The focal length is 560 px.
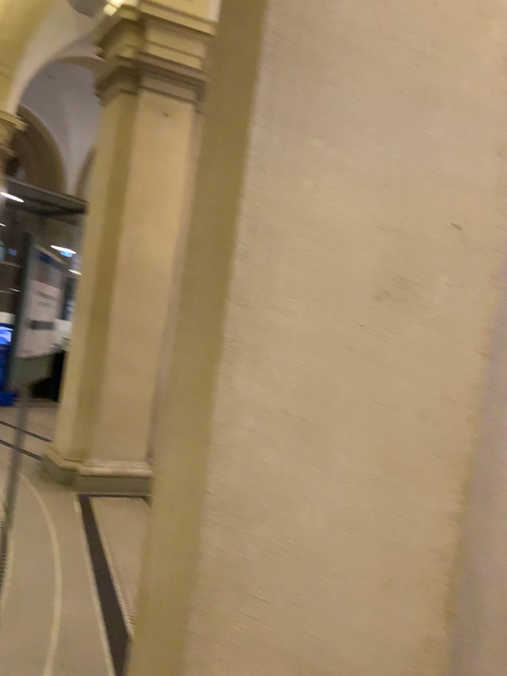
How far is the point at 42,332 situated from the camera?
1615 millimetres

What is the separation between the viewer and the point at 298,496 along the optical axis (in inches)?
46.1

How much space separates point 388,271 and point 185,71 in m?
0.78

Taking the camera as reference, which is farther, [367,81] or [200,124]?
[200,124]

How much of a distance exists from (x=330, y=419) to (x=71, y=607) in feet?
8.75

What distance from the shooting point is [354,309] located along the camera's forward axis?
45.9 inches

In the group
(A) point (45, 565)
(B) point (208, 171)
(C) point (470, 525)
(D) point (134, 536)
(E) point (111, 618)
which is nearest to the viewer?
(C) point (470, 525)

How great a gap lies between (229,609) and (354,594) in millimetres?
261

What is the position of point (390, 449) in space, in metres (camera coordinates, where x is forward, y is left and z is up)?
(1.14, -0.28, -0.23)

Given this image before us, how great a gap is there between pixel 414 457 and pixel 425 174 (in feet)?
1.89

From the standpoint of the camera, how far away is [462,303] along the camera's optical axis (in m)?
1.13

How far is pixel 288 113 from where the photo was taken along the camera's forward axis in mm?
1196

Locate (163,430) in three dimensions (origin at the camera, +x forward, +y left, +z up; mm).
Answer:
(1448, 234, -243)

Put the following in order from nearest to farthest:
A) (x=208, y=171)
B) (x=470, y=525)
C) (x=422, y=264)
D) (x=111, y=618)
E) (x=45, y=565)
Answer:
(x=422, y=264), (x=470, y=525), (x=208, y=171), (x=111, y=618), (x=45, y=565)

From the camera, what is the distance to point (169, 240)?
6.15 feet

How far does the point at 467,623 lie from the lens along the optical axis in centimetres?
128

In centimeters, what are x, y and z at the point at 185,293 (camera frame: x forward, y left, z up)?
(144, 18, 11)

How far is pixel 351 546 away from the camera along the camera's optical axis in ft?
3.78

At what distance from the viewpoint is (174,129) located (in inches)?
59.1

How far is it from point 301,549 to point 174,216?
95 cm

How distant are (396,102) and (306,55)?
8.6 inches

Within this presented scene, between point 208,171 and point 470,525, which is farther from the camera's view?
point 208,171

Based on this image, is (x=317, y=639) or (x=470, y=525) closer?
(x=317, y=639)
